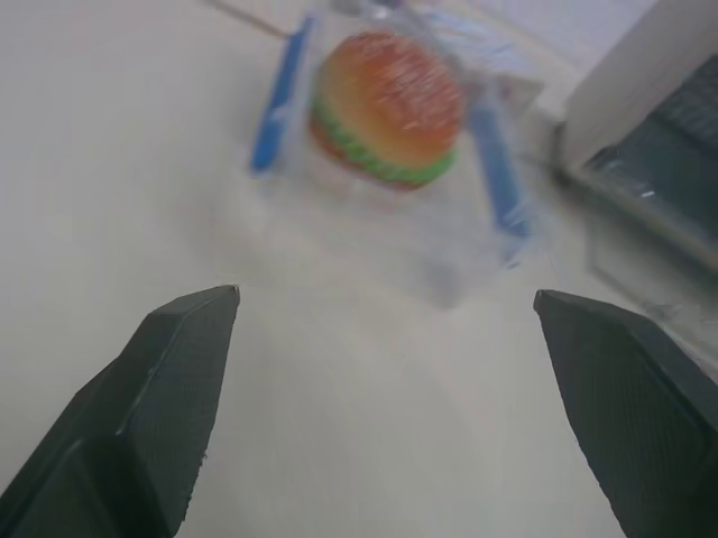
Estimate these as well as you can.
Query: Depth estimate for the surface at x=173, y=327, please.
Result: about 7.0 cm
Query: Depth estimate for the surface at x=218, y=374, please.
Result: about 8.9 cm
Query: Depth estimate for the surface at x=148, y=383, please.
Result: about 6.1 cm
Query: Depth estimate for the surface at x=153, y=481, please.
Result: about 6.1 cm
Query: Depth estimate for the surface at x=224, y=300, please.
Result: about 9.3 cm
